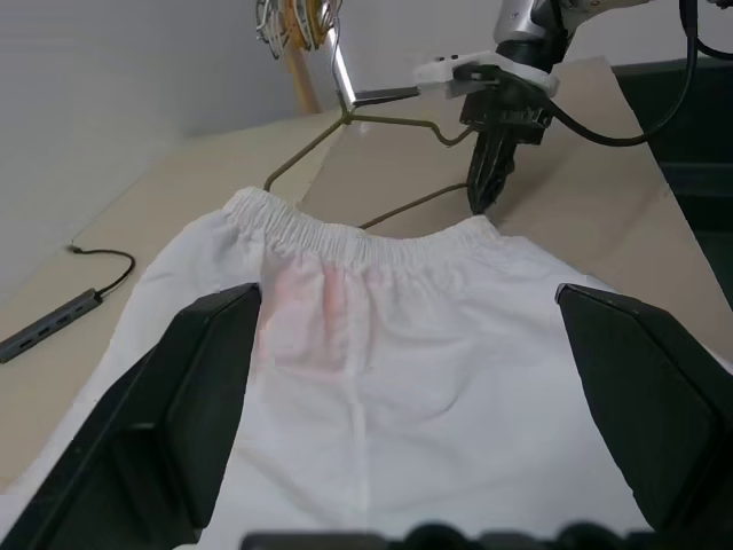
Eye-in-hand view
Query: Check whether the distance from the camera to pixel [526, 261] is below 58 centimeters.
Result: yes
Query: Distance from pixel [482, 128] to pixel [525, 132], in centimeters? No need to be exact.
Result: 4 centimeters
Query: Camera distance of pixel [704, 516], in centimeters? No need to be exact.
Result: 6 centimeters
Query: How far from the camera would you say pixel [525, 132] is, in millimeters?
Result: 375 millimeters
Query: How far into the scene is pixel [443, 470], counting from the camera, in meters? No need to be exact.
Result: 0.27 meters
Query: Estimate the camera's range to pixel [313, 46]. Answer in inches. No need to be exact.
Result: 27 inches
